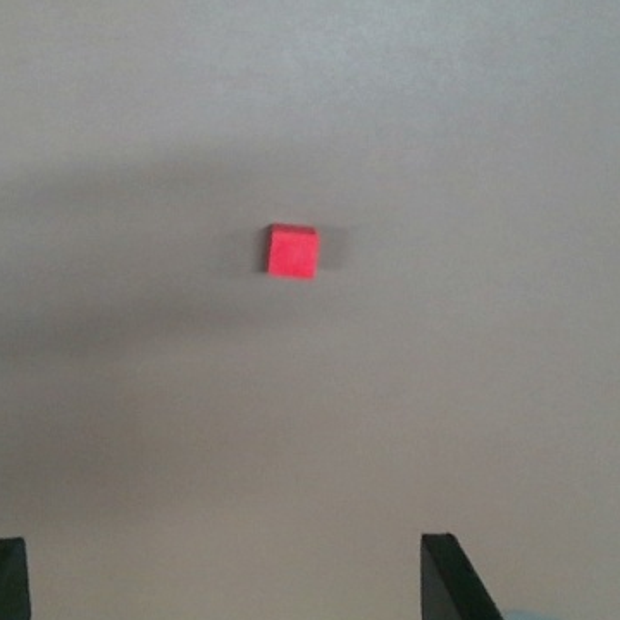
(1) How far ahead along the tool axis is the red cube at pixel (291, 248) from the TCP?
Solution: Around 0.365m forward.
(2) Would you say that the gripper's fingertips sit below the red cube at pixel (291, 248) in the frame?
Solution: Yes.
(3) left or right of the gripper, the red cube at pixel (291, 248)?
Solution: Should be right.
